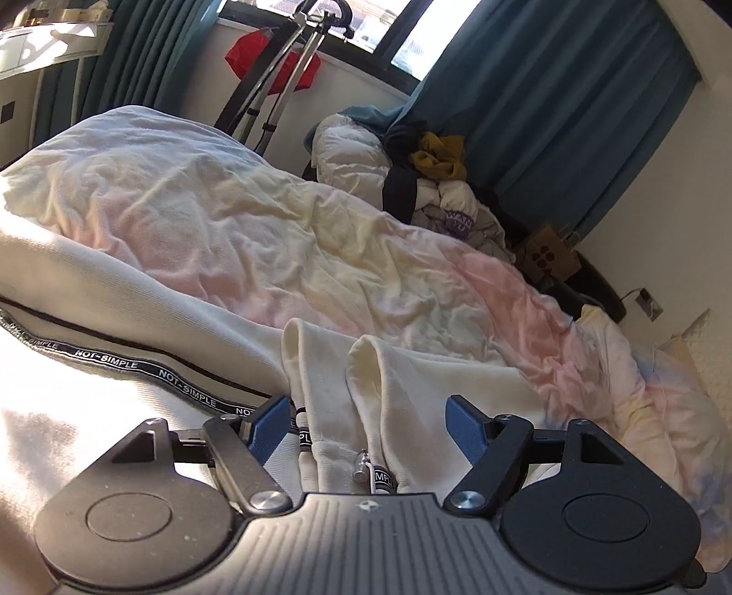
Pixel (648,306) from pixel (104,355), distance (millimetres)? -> Somewhere around 1979 mm.
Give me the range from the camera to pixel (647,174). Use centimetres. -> 143.7 cm, roughly.
